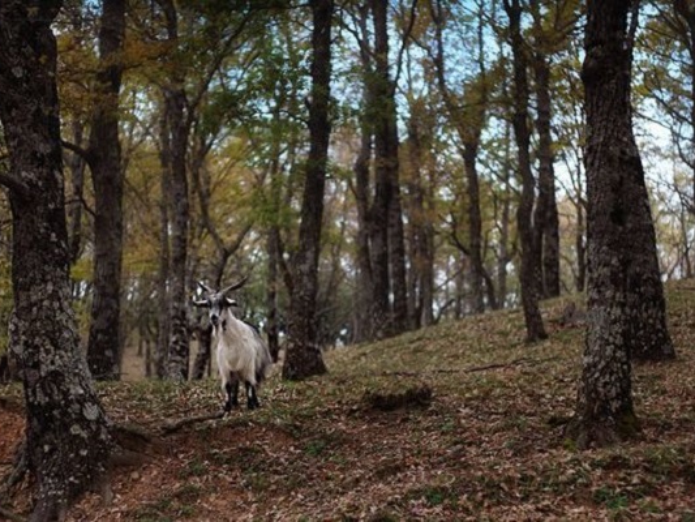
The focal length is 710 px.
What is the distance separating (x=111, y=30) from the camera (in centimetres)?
1604

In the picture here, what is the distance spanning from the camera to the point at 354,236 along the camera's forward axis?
4462cm

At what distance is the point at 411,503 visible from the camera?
814cm

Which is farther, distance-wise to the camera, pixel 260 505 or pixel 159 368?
pixel 159 368

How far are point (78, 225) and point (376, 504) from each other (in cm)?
1833

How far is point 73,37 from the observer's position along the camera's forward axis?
14.8 meters

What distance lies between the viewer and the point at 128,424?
35.2 feet

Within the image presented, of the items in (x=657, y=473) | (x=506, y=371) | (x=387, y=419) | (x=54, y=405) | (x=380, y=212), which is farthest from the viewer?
(x=380, y=212)

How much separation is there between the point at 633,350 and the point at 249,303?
41067 millimetres

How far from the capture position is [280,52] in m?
16.2

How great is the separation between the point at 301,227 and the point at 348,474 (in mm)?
7441

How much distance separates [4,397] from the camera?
1250cm

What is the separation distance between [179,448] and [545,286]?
1850 centimetres

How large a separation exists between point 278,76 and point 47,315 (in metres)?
8.13

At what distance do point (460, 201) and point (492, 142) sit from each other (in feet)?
19.8

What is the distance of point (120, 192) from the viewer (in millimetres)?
16962

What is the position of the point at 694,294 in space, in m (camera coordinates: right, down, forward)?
(9.47, 0.91, 19.39)

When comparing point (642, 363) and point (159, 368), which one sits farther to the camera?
point (159, 368)

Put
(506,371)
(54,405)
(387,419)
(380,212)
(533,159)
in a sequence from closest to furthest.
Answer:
(54,405)
(387,419)
(506,371)
(380,212)
(533,159)

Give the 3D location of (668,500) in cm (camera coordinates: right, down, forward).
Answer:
(334, 249, 741)

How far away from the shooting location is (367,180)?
28934 millimetres

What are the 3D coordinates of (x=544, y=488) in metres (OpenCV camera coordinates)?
(2.20, 2.55, 7.95)

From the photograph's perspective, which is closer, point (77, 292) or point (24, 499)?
point (24, 499)
